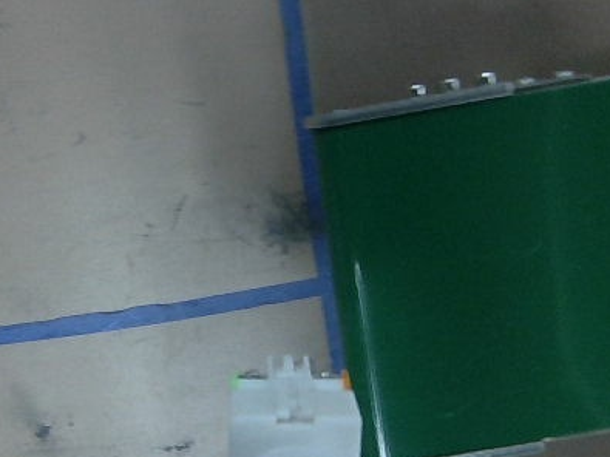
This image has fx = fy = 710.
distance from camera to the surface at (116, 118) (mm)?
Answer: 353
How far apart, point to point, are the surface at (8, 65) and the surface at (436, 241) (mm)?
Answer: 223
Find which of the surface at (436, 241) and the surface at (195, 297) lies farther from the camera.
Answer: surface at (195, 297)
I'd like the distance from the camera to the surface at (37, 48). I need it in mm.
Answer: 345
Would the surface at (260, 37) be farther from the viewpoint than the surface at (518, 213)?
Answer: yes
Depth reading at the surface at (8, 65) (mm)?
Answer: 345
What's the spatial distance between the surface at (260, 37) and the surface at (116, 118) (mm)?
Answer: 82
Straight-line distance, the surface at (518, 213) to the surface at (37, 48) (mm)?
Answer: 238
